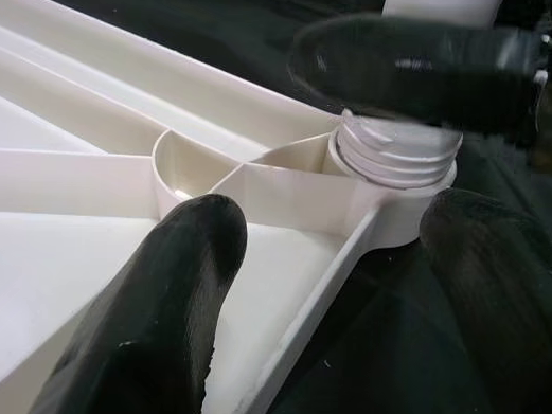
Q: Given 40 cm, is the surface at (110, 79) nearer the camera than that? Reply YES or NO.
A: YES
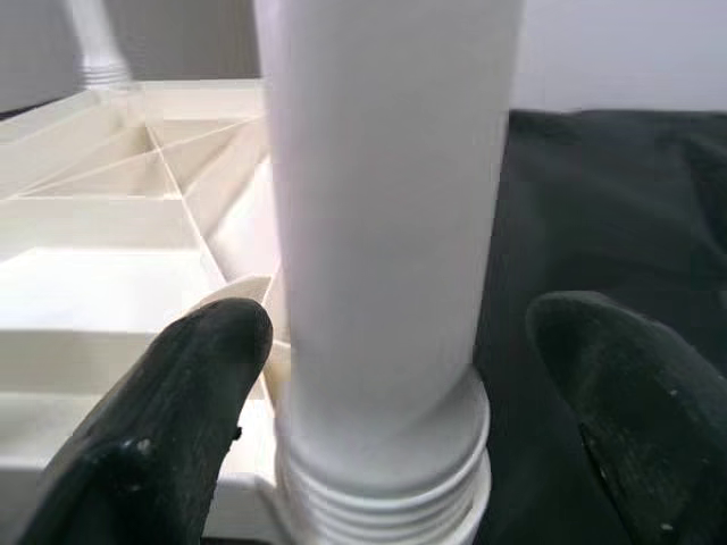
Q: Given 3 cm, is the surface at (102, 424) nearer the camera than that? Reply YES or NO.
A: NO
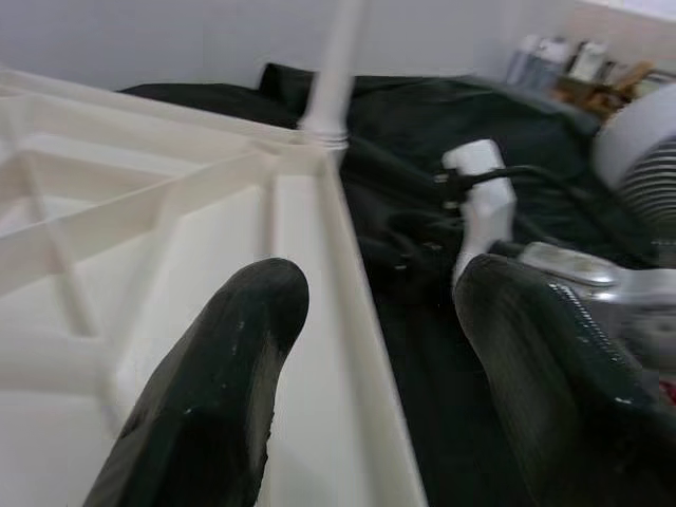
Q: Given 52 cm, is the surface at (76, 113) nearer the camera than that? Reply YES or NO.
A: YES
